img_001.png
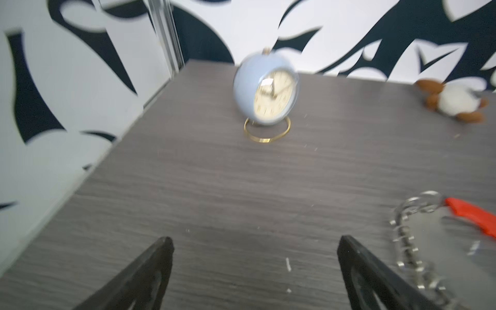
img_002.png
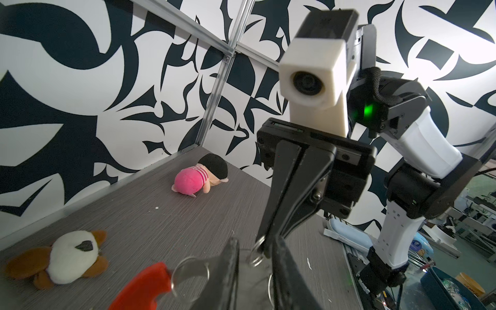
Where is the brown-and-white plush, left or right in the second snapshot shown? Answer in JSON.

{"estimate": "left"}

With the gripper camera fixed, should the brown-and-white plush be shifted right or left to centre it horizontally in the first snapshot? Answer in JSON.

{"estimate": "left"}

